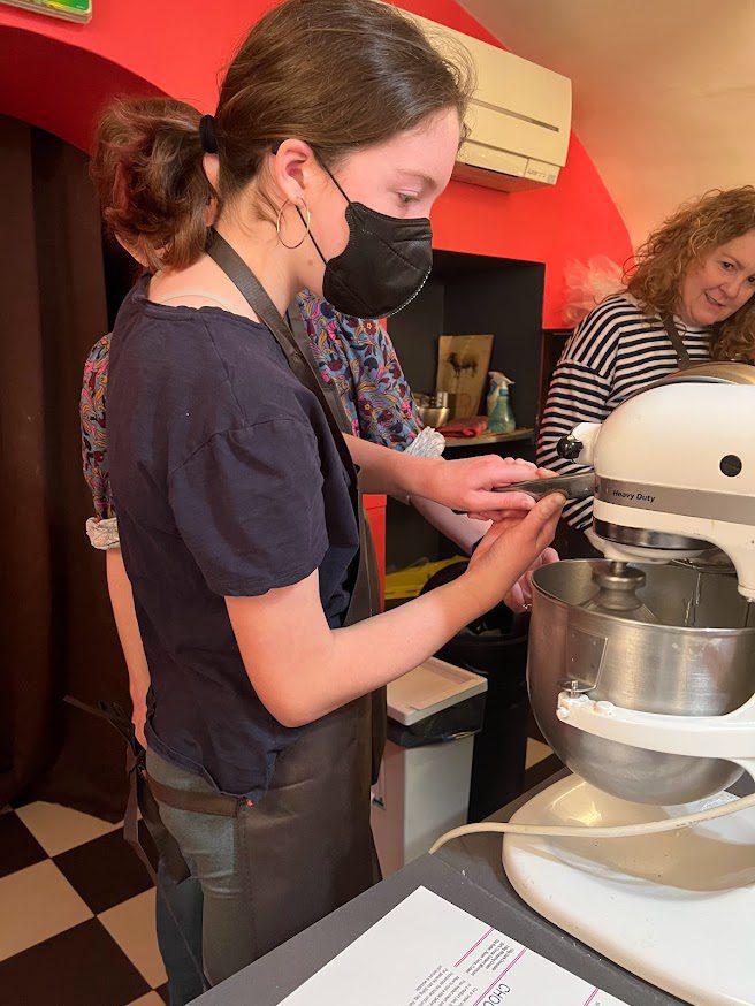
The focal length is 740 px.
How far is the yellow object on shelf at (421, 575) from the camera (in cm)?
262.5
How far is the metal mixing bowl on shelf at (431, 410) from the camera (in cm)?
265.2
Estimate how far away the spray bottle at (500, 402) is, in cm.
276.0
